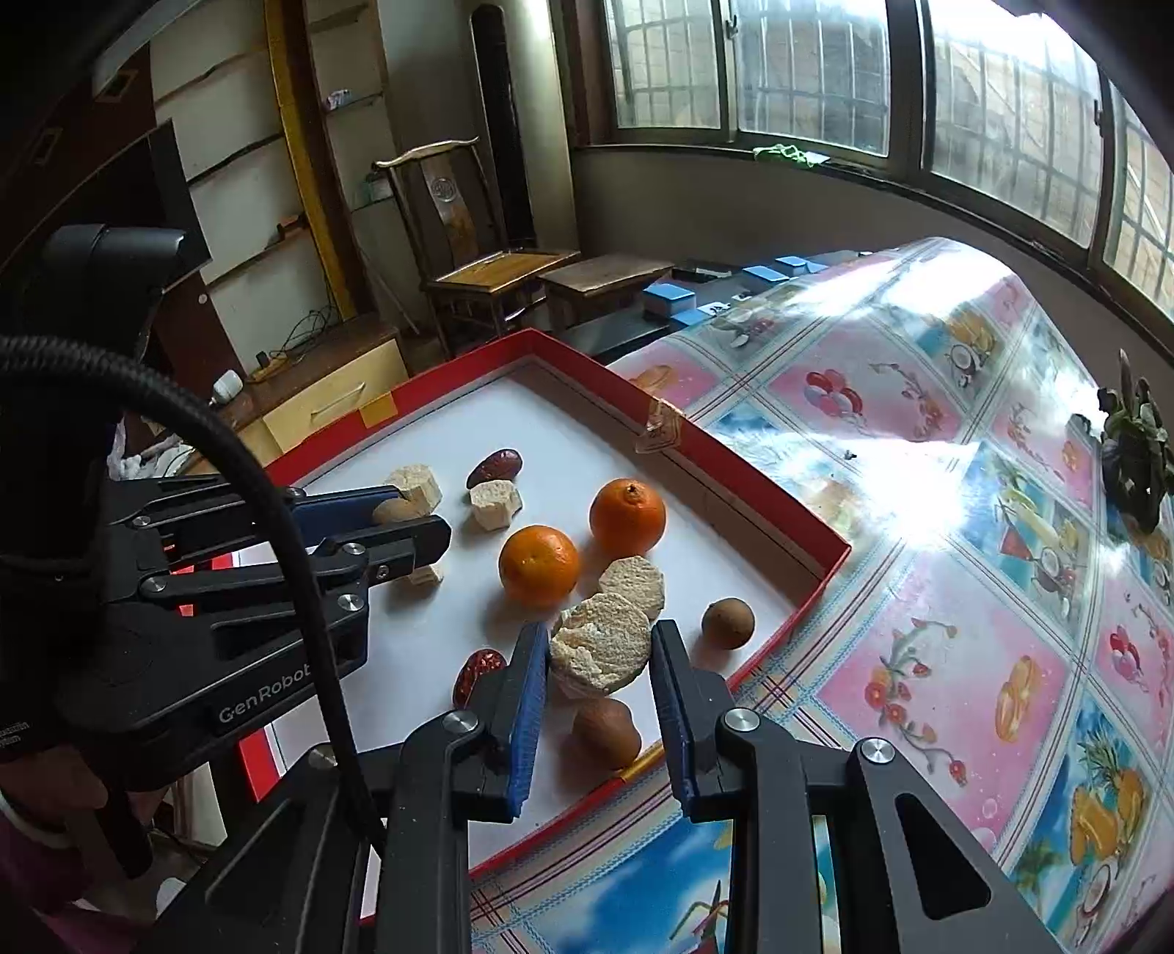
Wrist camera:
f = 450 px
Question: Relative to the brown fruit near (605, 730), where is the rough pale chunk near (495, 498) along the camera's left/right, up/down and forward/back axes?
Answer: 0.051 m left, 0.081 m up and 0.074 m forward

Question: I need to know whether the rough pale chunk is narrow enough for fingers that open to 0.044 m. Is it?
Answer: yep

